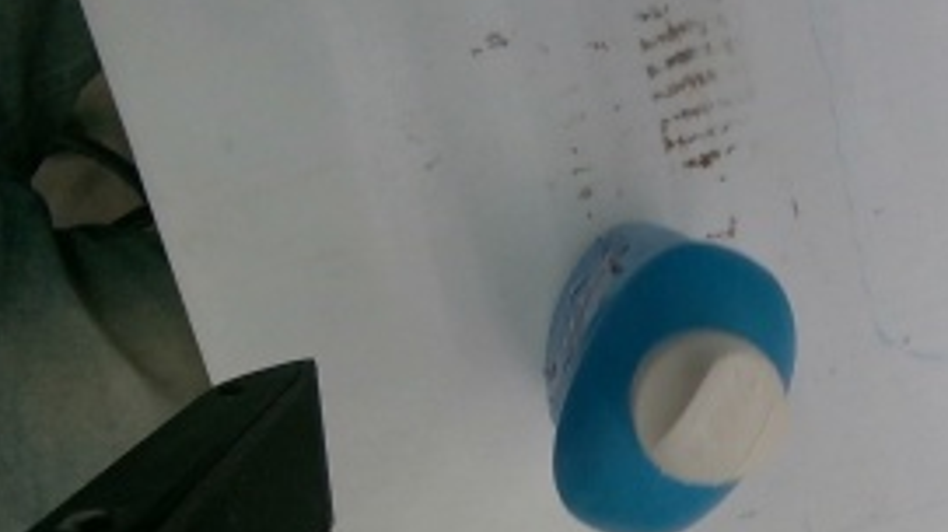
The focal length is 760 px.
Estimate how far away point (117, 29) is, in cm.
31.5
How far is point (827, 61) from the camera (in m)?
0.336
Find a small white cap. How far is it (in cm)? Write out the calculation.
Pixel: (708, 383)
Edges: (634, 409), (785, 409)
Apparent size = 785 - 634 = 151 px
Physical size: about 3.3 cm
Depth = focal length * physical size / apparent size = 760 * 3.3 / 151 = 16.6 cm
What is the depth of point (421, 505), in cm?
35.9
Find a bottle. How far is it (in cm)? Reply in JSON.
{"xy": [669, 351], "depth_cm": 17.0}
